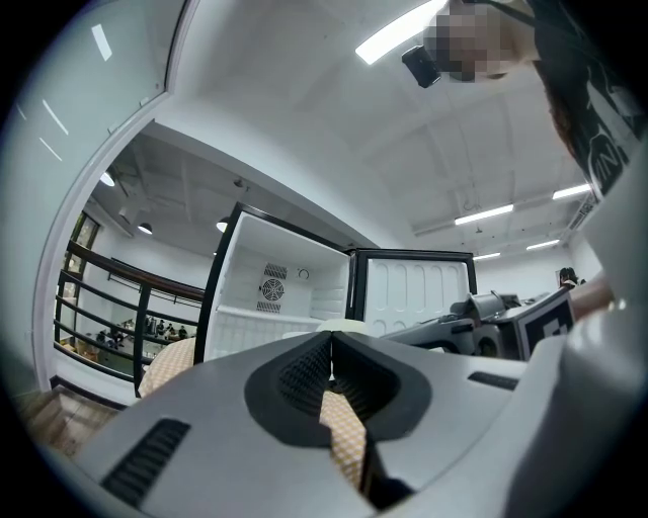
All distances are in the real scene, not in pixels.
direct distance the spot at x=267, y=237–the spot at x=300, y=219 - 2.90 meters
direct distance the spot at x=295, y=368–the spot at x=314, y=198 - 1.77 meters
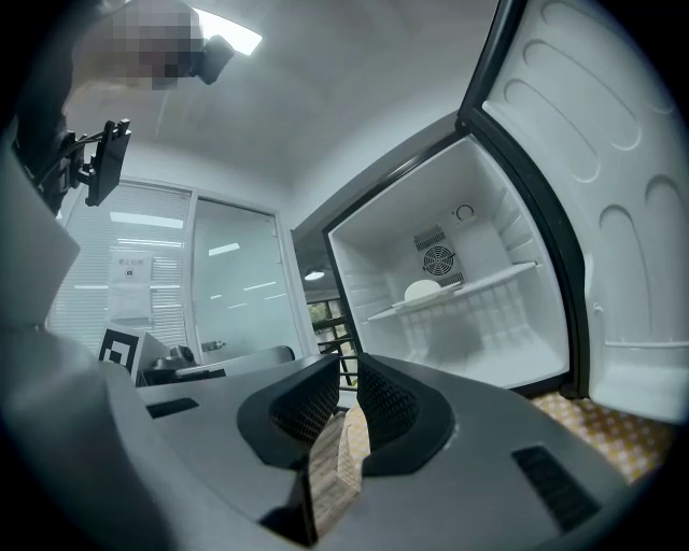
direct distance the spot at x=289, y=354–the spot at x=402, y=136 - 1.63 meters
direct distance the spot at x=283, y=213–the spot at x=269, y=321 - 1.24 meters
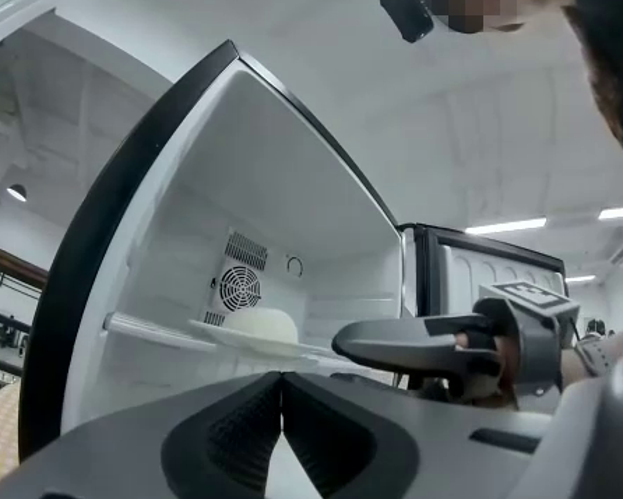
direct distance the spot at x=111, y=298–the spot at x=233, y=112 - 0.20 meters
direct distance the spot at x=428, y=270–the spot at x=240, y=144 - 0.33 meters
